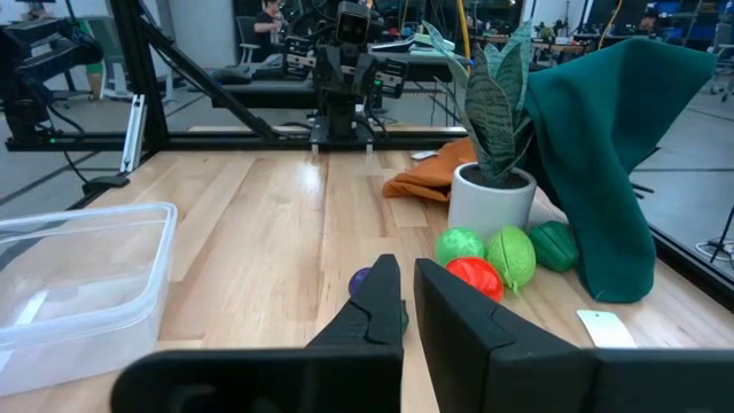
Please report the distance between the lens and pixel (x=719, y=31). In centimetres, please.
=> 396.7 centimetres.
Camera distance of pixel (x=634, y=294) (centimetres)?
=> 35.4 centimetres.
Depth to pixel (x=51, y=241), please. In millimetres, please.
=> 349 millimetres.
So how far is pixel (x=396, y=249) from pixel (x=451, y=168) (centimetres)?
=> 20.6 centimetres.
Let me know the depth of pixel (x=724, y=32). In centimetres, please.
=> 397.2 centimetres.
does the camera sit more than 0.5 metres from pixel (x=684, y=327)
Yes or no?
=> No.
